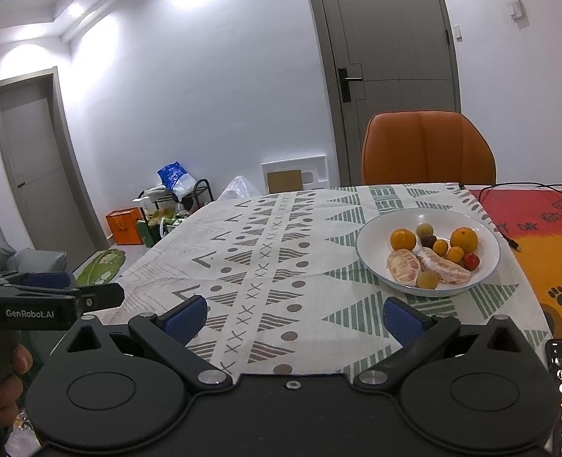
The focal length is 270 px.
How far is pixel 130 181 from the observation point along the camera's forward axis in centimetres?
226.0

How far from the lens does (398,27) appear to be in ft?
4.184

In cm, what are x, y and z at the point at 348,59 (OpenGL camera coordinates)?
(41.6, 107.1, -146.8)

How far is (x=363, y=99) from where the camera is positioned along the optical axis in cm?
156.7

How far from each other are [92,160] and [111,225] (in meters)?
0.705

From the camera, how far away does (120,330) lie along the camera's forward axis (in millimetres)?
77

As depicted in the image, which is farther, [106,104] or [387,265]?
[106,104]

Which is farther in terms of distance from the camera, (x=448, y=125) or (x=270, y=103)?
(x=270, y=103)

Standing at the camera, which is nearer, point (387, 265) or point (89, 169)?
point (387, 265)

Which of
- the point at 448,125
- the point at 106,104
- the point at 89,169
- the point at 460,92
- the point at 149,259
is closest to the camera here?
the point at 149,259

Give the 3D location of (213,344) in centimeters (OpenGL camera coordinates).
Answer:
(-8.1, -13.5, -29.7)

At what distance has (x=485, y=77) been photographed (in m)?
0.969

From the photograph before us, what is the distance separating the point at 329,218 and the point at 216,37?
1.757 meters

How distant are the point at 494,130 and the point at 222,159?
5.900 ft

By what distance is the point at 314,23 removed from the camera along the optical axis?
1391 millimetres

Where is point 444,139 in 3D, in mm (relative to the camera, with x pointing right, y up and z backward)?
(540, 300, -767)

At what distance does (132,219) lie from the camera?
89.93 inches

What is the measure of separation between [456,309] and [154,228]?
2.293 meters

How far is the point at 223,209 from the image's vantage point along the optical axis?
0.690 meters

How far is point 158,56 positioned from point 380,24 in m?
1.619

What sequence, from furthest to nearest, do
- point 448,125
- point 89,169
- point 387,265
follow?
point 89,169 → point 448,125 → point 387,265

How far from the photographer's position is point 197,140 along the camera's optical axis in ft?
6.397

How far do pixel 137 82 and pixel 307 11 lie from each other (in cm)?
142.4
